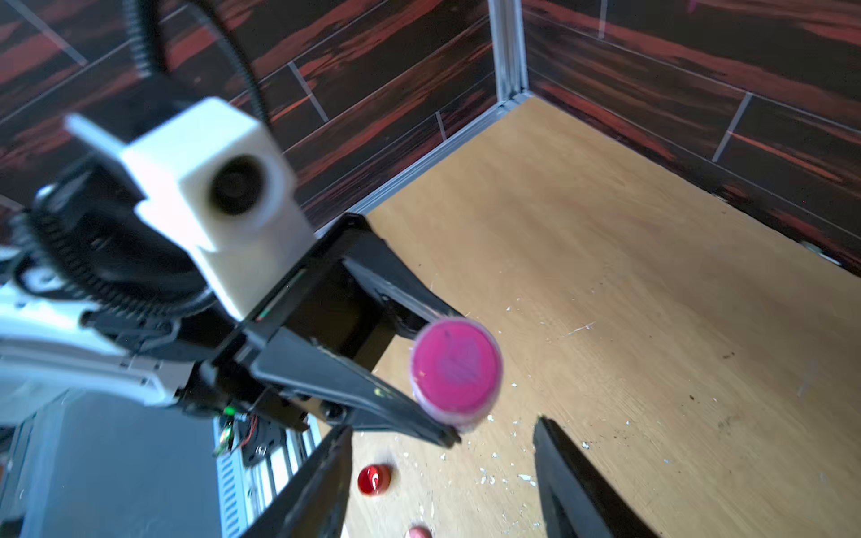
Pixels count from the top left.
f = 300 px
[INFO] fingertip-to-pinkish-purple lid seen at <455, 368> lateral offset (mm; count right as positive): +6
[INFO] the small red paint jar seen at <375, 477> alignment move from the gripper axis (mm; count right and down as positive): -83, +324
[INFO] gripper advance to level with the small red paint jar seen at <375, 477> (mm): 178
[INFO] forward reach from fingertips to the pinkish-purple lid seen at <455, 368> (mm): 13
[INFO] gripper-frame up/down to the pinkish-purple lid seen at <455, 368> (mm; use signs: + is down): -15
